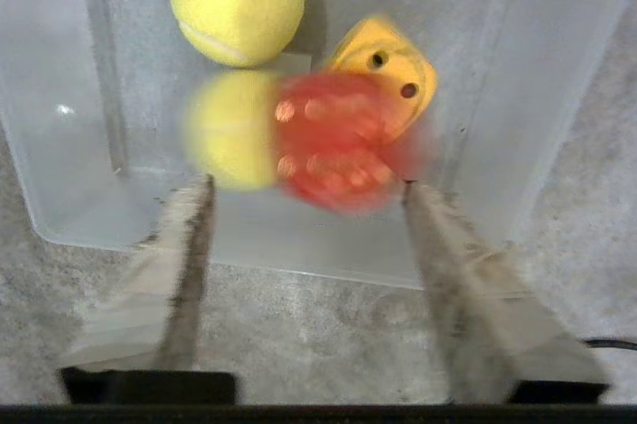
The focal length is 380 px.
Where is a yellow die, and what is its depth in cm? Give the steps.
Position in the image: (374, 52)
Opposite edges: (345, 35), (424, 108)
Size in the image = sqrt((424 - 345)**2 + (108 - 35)**2) = 108 px
Real size ~ 5.3 cm
Depth = focal length * real size / size in the image = 380 * 5.3 / 108 = 18.6 cm
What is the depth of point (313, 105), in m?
0.175
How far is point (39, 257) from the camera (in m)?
0.334
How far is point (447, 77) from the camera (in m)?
0.219
